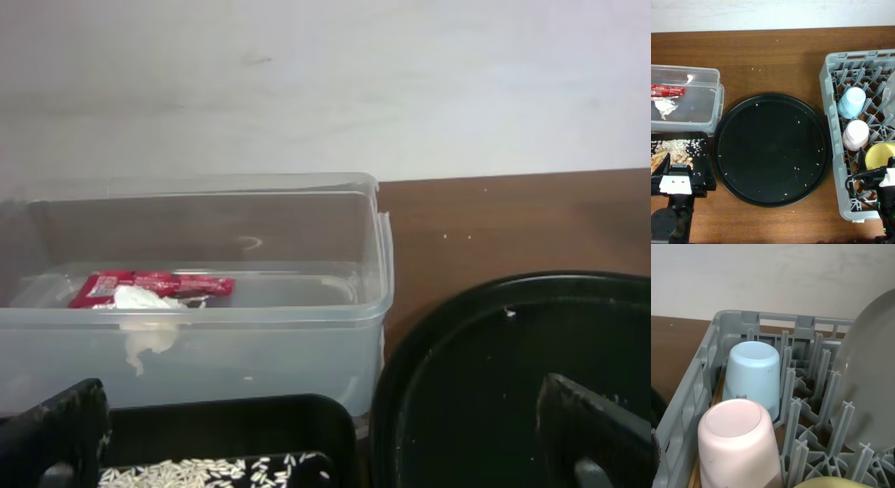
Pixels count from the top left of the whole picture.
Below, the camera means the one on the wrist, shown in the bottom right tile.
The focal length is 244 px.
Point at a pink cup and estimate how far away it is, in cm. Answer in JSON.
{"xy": [738, 442], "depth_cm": 17.0}
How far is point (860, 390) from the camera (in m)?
0.308
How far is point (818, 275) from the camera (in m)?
0.546
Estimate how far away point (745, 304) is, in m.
0.589
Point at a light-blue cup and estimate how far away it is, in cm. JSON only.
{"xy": [754, 380], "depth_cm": 26.0}
